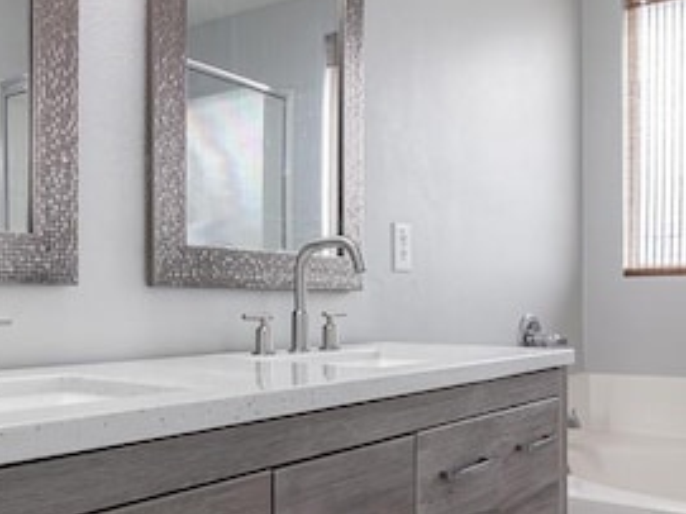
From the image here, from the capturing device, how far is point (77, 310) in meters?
1.28

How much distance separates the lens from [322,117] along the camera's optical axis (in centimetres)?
181

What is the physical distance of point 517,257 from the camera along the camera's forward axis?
8.69 ft

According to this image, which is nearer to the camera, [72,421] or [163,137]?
[72,421]

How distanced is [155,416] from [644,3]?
2.93 meters

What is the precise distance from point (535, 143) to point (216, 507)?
7.32 feet

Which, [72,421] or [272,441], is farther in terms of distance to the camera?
[272,441]

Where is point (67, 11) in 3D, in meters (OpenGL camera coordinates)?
(-0.41, 0.36, -1.27)

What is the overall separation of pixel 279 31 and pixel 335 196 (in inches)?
13.9

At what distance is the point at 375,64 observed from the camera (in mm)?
2003

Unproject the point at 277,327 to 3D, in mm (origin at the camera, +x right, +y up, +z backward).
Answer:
(-134, -148, -1673)

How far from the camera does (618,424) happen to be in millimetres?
3050

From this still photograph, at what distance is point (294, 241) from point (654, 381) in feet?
5.99

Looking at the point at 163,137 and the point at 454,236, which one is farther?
the point at 454,236

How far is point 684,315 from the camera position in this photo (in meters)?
2.95

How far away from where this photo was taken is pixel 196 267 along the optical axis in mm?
1463

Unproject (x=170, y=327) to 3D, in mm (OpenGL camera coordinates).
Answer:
(-300, -127, -1435)

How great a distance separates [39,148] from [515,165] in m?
1.74

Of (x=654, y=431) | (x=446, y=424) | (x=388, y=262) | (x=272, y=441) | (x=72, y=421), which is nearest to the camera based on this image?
(x=72, y=421)

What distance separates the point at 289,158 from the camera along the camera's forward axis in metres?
1.74

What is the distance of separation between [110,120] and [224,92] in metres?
0.28

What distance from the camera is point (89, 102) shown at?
4.33 feet

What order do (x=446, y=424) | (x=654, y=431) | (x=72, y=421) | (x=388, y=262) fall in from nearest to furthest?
(x=72, y=421)
(x=446, y=424)
(x=388, y=262)
(x=654, y=431)
